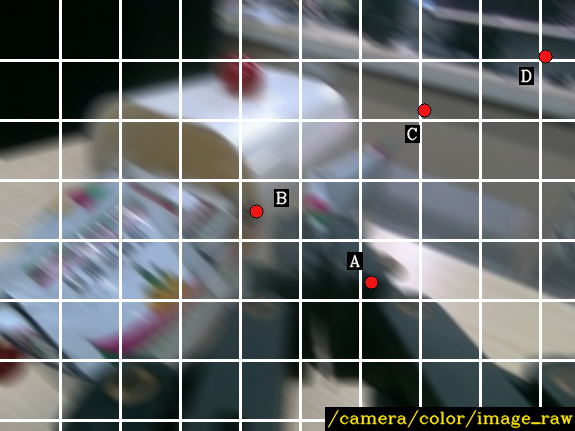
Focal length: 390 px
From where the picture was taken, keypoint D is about 206 centimetres away.
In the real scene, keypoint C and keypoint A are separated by 153 centimetres, point to point.
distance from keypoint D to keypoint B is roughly 240 centimetres
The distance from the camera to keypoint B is 26 centimetres.
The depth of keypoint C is 147 centimetres.
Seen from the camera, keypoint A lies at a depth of 8 centimetres.
